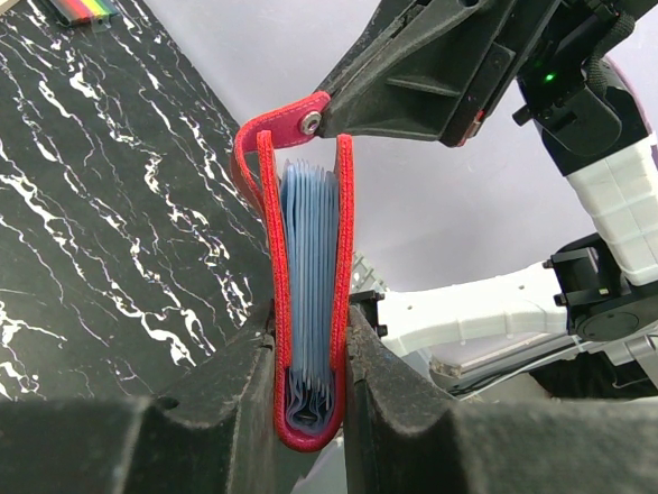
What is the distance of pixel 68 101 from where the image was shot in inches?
22.75

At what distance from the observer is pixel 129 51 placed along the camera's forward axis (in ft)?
2.311

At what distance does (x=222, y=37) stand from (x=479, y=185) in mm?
480

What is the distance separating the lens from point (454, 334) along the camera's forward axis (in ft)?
1.755

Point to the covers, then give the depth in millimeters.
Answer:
[309, 236], 116 millimeters

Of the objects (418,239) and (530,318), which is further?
(418,239)

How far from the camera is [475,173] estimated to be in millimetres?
738

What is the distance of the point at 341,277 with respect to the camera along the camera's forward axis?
0.115m

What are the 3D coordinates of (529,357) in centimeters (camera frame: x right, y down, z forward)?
(33.0, 18.1, 79.8)

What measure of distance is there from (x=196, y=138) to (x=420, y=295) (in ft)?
1.335

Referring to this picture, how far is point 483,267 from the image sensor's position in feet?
2.619

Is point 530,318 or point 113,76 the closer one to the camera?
point 530,318

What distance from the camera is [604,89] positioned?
0.989 ft

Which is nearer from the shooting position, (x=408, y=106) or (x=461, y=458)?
(x=461, y=458)

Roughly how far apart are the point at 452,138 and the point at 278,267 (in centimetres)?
15.6

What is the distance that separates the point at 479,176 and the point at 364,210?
0.640 ft

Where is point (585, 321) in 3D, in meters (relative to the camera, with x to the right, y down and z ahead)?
(0.256, 0.074, 0.484)

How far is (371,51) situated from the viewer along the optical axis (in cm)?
19.1
